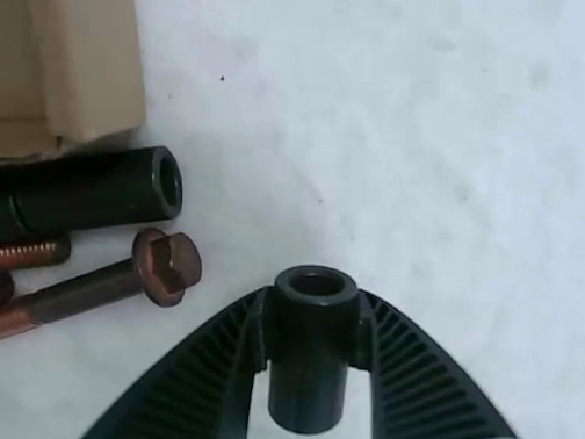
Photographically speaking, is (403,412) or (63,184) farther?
(63,184)

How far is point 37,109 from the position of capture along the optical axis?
5.20 inches

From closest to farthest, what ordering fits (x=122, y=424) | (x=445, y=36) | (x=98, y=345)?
(x=122, y=424) → (x=445, y=36) → (x=98, y=345)

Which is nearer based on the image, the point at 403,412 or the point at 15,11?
the point at 403,412

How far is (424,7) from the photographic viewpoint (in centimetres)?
11.8

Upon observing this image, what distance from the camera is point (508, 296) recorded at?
13.6 cm

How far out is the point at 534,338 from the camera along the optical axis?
138 mm

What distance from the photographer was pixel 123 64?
12.0cm

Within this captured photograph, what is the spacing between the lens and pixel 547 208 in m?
0.13

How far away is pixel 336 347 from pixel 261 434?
0.188 feet

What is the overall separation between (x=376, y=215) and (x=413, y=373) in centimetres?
4.7

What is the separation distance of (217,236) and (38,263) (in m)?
0.05

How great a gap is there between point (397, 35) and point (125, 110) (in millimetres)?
64

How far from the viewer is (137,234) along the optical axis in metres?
0.13

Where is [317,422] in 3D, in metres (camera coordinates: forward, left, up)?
(0.124, -0.006, -0.048)

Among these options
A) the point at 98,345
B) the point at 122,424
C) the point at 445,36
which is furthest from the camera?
the point at 98,345

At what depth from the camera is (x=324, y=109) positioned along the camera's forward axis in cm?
12.7

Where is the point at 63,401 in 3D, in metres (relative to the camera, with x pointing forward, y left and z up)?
(0.160, 0.069, -0.055)

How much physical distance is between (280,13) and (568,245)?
0.09m

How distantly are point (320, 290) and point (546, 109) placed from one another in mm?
68

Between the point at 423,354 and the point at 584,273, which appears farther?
the point at 584,273

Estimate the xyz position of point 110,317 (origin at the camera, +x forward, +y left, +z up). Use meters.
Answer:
(0.150, 0.051, -0.028)

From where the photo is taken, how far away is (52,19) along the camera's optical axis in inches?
3.84
